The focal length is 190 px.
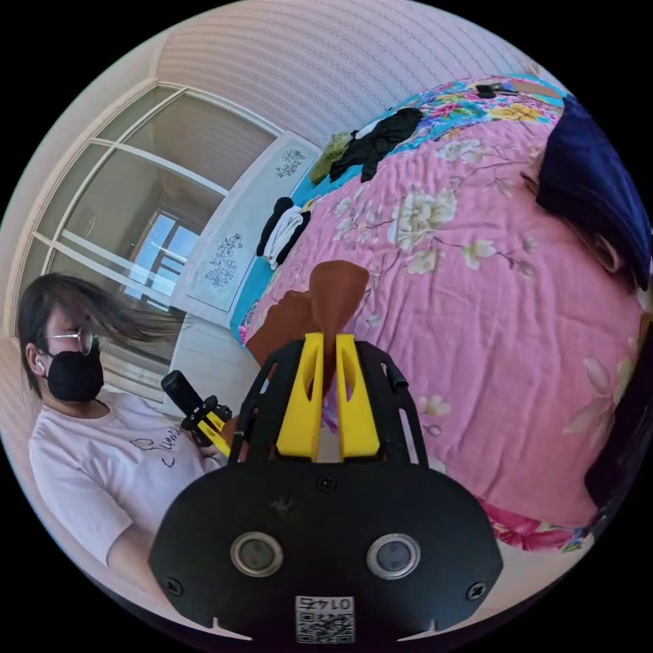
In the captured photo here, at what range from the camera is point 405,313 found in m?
0.277

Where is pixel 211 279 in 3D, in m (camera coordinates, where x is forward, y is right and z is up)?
(1.142, -0.818, 0.372)

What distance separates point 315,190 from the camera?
96.9cm

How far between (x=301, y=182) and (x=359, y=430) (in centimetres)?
179.6

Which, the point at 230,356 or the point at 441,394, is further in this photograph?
the point at 230,356

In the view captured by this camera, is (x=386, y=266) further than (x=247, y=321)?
No

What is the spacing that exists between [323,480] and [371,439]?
0.023m

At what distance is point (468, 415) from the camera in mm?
166

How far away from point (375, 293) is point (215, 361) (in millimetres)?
1486

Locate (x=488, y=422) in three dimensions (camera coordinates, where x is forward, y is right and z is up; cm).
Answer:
(14.7, 17.0, -9.4)

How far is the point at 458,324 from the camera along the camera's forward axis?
0.207 metres

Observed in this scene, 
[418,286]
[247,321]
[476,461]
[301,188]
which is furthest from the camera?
[301,188]

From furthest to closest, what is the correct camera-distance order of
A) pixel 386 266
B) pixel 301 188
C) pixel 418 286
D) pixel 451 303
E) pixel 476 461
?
pixel 301 188, pixel 386 266, pixel 418 286, pixel 451 303, pixel 476 461

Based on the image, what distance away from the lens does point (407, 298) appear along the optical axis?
28.1 centimetres

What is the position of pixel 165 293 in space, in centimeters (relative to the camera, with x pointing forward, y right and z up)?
(106.9, -119.6, 29.4)

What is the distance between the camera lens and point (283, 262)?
2.819 ft

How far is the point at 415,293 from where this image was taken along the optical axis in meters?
0.269

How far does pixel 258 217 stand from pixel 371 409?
155.8 cm

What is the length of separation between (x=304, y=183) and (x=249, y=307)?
1066mm

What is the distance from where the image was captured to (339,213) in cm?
57.8

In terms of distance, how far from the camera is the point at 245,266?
1.243 metres
